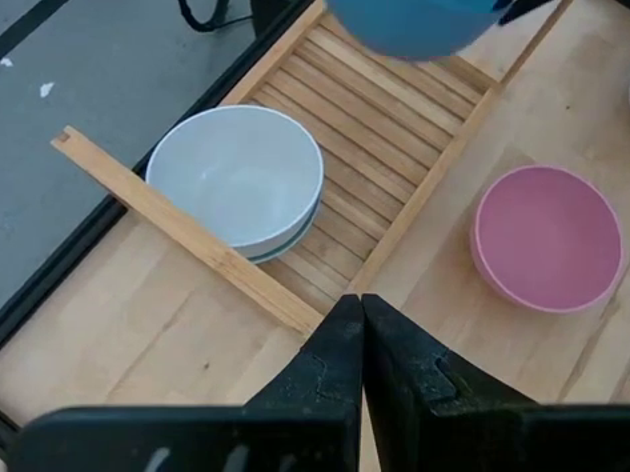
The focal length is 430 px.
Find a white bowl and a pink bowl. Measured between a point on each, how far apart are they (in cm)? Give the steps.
White bowl: at (235, 166), depth ≈ 41.6 cm
Pink bowl: at (545, 234), depth ≈ 47.8 cm
Gap across the image ≈ 33.9 cm
Depth gap = 47.8 − 41.6 = 6.2 cm
Distance = √(gap across the image² + depth gap²) = √(33.9² + 6.2²) = 34.5 cm
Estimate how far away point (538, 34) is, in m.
0.435
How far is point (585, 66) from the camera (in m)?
0.558
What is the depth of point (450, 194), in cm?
50.1
